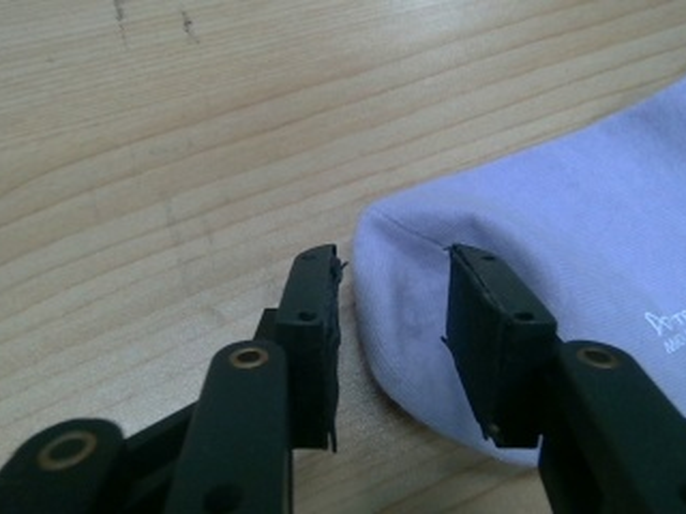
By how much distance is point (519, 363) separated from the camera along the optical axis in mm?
71

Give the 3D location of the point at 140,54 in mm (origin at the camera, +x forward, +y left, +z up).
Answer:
(151, 66, 66)

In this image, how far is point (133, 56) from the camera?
15.0cm

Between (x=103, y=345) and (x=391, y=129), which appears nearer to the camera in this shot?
(x=103, y=345)

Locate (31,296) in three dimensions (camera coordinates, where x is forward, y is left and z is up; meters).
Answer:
(0.119, 0.080, -0.010)

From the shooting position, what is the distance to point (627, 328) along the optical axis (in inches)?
4.19

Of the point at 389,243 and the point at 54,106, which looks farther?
the point at 54,106

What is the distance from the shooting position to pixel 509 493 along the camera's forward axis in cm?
10.4

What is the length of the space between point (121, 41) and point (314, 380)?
0.138 meters

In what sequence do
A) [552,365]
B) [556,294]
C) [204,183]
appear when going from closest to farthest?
[552,365] < [556,294] < [204,183]

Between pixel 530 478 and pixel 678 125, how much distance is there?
4.48 inches

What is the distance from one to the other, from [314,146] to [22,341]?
0.092 metres

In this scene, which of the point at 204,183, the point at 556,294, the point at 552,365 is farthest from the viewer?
the point at 204,183

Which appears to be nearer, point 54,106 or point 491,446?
point 491,446

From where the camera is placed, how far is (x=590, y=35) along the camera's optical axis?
6.26 inches

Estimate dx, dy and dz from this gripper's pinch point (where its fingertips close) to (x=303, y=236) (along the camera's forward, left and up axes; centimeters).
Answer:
(1.4, 2.1, 1.3)

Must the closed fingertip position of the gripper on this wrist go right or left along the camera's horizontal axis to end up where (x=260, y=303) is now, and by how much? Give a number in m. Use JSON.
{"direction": "left", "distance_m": 0.031}

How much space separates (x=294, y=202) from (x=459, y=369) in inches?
2.63

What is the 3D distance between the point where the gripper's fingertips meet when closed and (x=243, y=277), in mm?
37

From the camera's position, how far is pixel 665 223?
0.130m

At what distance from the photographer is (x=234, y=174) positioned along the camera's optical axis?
13.4 centimetres

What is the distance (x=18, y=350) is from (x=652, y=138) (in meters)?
0.185

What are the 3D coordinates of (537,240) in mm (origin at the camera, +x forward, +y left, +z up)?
(103, -43, 4)

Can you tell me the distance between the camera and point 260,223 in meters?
0.128

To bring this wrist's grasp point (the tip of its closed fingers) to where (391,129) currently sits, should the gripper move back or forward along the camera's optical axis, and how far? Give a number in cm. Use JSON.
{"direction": "forward", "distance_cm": 2.8}

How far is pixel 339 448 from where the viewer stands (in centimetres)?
10.7

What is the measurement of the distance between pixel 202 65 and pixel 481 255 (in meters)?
0.112
